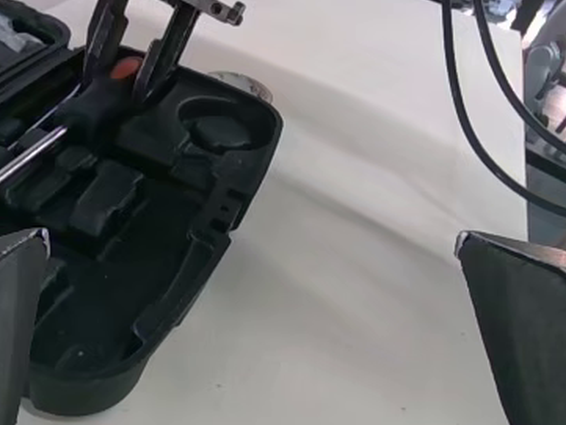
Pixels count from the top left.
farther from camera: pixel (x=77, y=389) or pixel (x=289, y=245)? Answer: Pixel (x=289, y=245) sits farther back.
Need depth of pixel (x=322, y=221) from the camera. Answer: Looks like 327 mm.
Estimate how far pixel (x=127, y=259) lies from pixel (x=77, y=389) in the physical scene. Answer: Looks like 67 mm.
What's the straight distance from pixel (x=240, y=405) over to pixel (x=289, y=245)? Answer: About 98 mm, straight-line.
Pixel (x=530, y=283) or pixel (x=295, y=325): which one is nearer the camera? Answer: It's pixel (x=530, y=283).
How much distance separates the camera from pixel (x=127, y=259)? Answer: I'd estimate 246 mm.
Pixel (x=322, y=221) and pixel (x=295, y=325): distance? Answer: roughly 78 mm
